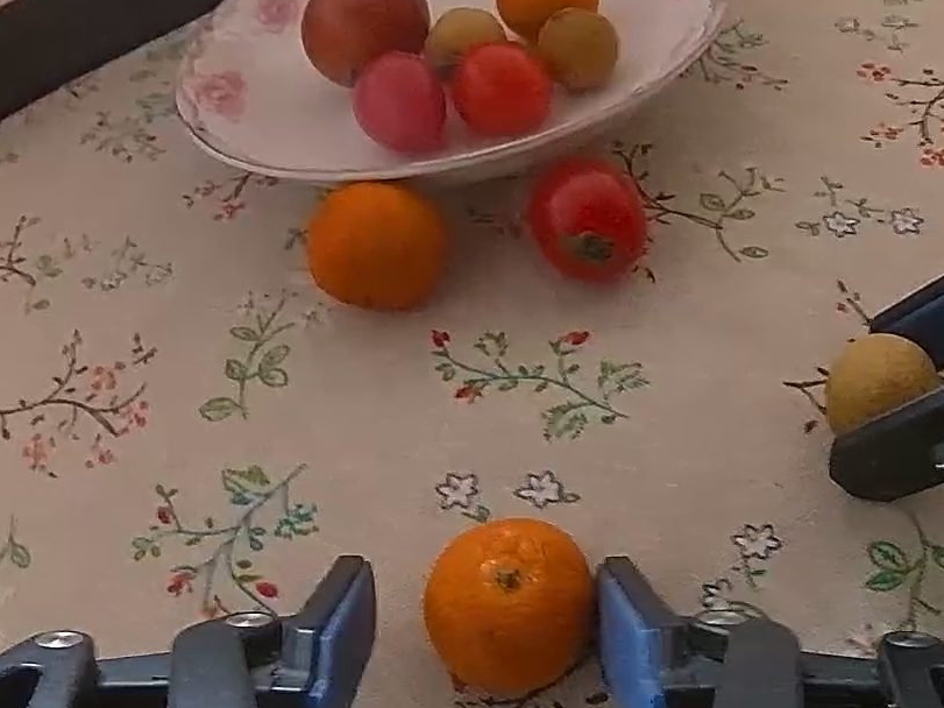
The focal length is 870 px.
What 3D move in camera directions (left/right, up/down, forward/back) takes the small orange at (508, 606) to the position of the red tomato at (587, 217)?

Right 2.0 cm, up 7.6 cm, forward 6.3 cm.

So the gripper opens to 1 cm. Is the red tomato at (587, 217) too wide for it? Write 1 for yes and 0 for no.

1

